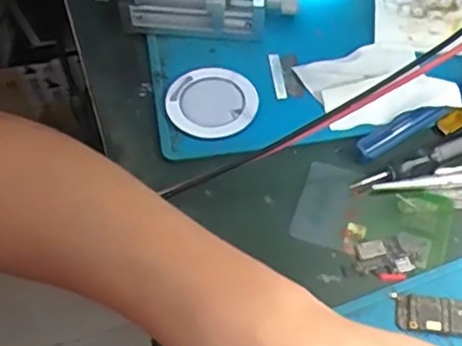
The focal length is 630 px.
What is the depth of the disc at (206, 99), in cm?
40.2
